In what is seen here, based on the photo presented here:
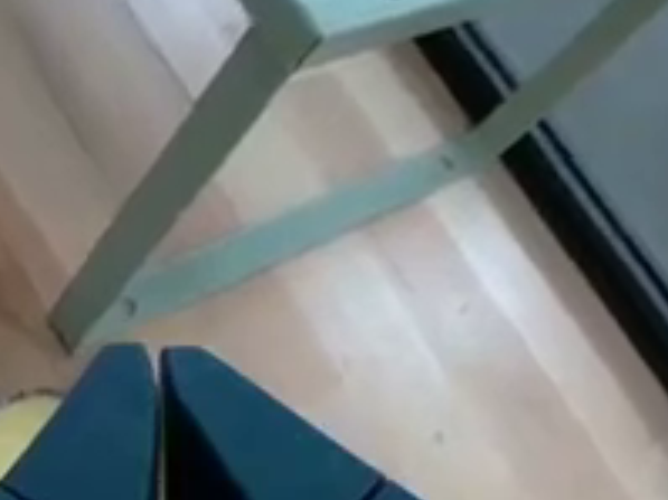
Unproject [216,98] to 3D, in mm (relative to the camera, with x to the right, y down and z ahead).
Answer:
(-27, -35, 253)

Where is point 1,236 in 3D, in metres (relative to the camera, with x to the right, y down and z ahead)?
(-0.105, -0.004, 0.336)

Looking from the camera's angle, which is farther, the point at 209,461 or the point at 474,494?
the point at 474,494

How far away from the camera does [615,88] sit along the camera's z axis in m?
2.177

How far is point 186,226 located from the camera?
0.381 meters

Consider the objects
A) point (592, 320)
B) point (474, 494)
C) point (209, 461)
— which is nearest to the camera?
point (209, 461)

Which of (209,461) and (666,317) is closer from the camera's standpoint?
(209,461)

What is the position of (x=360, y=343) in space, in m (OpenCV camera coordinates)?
(0.007, 0.033, 0.399)

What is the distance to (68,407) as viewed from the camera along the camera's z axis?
0.087m

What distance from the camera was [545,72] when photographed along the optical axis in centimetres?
45.4

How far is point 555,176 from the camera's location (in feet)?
1.586

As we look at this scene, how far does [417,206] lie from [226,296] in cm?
10.6

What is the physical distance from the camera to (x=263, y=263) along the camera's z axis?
39.1cm

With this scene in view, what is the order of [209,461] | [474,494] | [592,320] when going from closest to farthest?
[209,461]
[474,494]
[592,320]

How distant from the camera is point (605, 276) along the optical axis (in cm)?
48.1

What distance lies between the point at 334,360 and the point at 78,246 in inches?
3.85

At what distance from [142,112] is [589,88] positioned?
1831 mm

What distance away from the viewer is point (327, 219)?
16.45 inches

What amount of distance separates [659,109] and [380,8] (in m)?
2.067

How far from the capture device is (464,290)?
0.441 meters

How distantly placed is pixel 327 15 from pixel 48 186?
157mm

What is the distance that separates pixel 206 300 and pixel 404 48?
17.6cm
